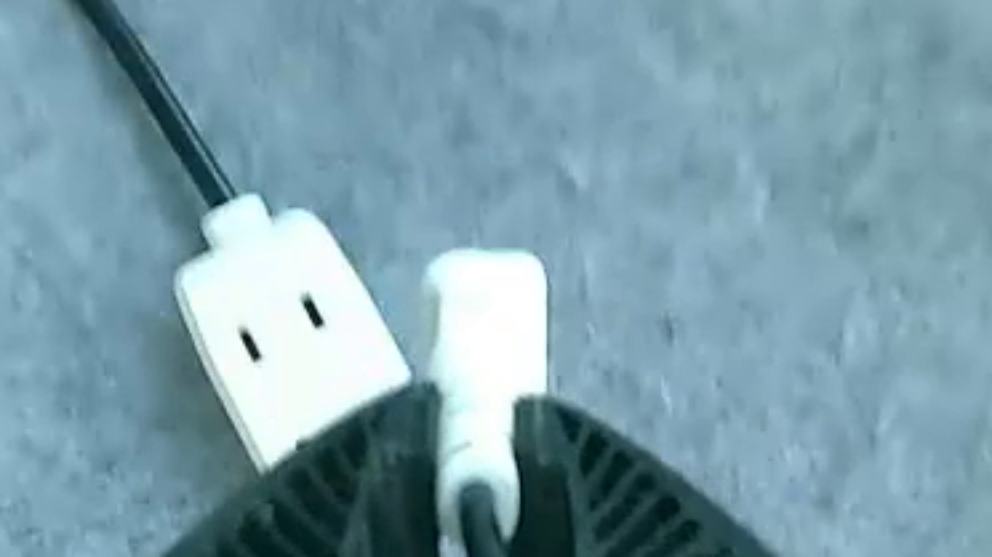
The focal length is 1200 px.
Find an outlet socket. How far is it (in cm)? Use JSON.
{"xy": [286, 345], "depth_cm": 21.1}
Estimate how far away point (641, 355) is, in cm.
22.5
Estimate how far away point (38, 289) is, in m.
0.23
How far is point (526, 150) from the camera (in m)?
0.23
